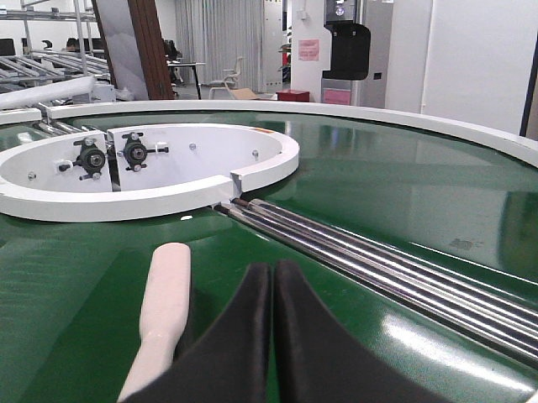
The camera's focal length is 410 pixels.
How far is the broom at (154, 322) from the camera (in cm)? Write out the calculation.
Real span ≈ 3.7 cm
Opposite edges: (138, 319), (184, 330)
Span in pixels = √((184 - 138)² + (330 - 319)²) = 47 px
Distance = focal length × real span / span in pixels = 410 × 3.7 / 47 = 32.3 cm
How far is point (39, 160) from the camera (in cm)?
91.2
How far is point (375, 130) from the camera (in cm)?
122.5
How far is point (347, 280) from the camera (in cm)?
46.2
